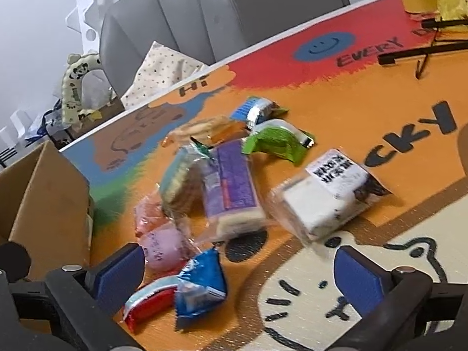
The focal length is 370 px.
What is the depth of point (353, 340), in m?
0.062
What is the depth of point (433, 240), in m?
0.214
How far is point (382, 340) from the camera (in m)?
0.061
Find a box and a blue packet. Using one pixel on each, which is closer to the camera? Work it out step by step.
Box: at (36, 204), depth ≈ 29.8 cm
Blue packet: at (201, 289), depth ≈ 23.3 cm
Depths: 23.3 < 29.8
Closer: blue packet
